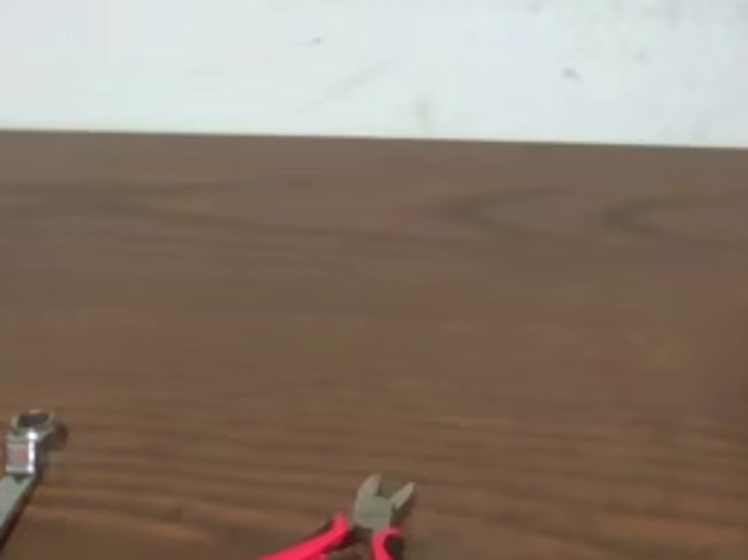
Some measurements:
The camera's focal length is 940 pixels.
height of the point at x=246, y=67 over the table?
Approximately 0.046m.
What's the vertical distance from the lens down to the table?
Approximately 0.230m.
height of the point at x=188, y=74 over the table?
Approximately 0.040m.
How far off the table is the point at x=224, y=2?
Approximately 0.083m.
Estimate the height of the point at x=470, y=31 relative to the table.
Approximately 0.071m.
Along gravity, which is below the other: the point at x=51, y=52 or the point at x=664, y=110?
The point at x=664, y=110.
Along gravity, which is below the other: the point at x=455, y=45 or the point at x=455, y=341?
The point at x=455, y=341.
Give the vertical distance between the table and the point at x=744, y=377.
Approximately 0.000m.
